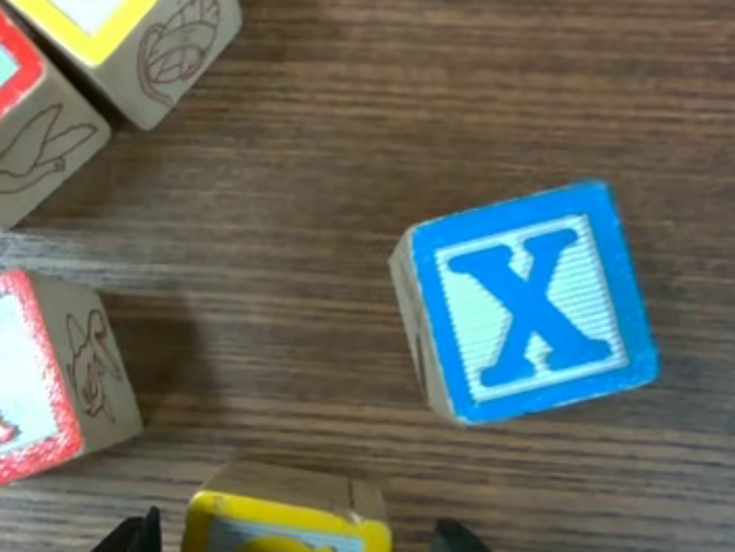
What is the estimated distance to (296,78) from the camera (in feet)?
0.441

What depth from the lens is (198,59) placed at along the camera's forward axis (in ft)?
0.413

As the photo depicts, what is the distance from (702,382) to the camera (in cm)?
13.3

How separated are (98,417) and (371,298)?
0.054 m

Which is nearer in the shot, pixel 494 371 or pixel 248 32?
pixel 494 371

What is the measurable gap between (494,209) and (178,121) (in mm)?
67

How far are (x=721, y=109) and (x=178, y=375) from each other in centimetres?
11.7

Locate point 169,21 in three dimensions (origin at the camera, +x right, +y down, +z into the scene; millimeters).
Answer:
(-32, -41, 108)

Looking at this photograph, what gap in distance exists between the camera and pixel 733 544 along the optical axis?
5.09 inches

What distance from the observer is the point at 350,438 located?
12.7 cm

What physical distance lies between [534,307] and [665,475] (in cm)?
5.5

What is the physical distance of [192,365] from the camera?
12.7 cm

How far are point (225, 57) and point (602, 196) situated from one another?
7.7 cm

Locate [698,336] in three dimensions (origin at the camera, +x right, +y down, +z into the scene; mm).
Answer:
(62, 12, 134)

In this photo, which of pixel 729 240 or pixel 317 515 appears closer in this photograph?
pixel 317 515

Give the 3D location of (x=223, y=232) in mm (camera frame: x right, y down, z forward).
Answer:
(-28, -9, 131)

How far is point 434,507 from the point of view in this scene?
12.7 centimetres

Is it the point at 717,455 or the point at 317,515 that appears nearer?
the point at 317,515

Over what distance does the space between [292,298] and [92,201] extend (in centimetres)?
4.4

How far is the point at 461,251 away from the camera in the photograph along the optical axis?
10.0cm

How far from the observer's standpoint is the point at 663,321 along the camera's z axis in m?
0.134
